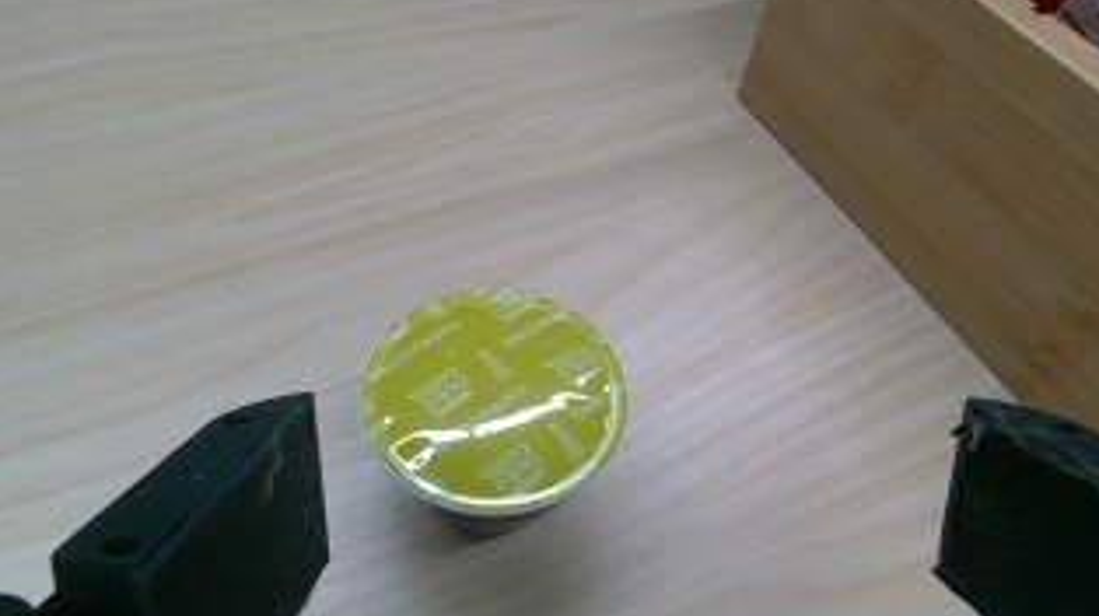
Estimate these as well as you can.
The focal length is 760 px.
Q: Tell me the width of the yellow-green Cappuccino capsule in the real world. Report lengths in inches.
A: 2.0 inches
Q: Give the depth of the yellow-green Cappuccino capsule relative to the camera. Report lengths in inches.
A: 6.0 inches
